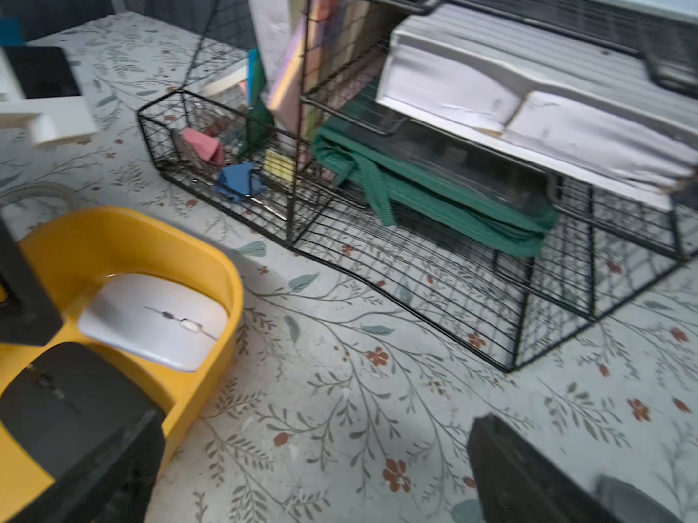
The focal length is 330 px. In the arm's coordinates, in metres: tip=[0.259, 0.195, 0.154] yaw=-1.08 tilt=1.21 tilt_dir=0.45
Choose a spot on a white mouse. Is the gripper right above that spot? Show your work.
White mouse: pixel (150, 316)
Spot straight below the gripper: (298, 504)
Gap right in the picture ≈ -0.113 m
Gap up in the picture ≈ 0.098 m
Picture right, in the arm's axes = (cos(yaw), sin(yaw)) = (cos(-1.08), sin(-1.08)) = (0.471, -0.882)
Picture up, in the arm's axes = (-sin(yaw), cos(yaw)) = (0.882, 0.471)
Move = gap right · picture right + gap up · picture up = -0.113 · (0.471, -0.882) + 0.098 · (0.882, 0.471) = (0.033, 0.146) m
New position = tip + move = (0.259, 0.195) + (0.033, 0.146) = (0.292, 0.341) m
Length of the move = √(0.033² + 0.146²) = 0.150 m
Lined up (within 0.02 m)? 0.150 ≥ 0.02, so no
